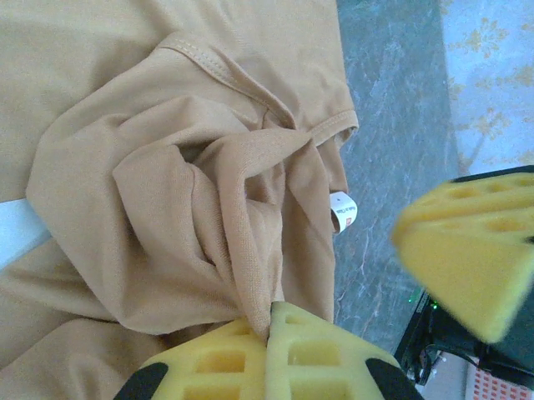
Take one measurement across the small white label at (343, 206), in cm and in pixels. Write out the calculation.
Real span ≈ 2.6 cm
Opposite edges: (341, 192), (347, 226)
Span in pixels = √((347 − 341)² + (226 − 192)²) = 35 px
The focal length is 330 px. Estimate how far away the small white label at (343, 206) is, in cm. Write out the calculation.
Depth = focal length × real span ÷ span in pixels = 330 × 2.6 ÷ 35 = 24.5 cm
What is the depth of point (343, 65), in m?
0.262
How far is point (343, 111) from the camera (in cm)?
25.1
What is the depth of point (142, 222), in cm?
10.4
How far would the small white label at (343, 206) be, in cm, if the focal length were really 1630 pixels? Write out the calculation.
Depth = focal length × real span ÷ span in pixels = 1630 × 2.6 ÷ 35 = 121.1 cm
